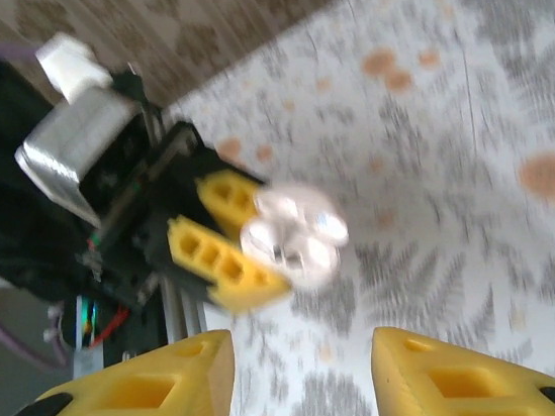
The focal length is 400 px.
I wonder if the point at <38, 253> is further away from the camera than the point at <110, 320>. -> no
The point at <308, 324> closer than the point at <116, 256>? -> no
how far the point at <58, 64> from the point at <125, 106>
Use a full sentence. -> The direct distance between the point at <58, 64> and the point at <125, 106> works out to 1.5 inches.
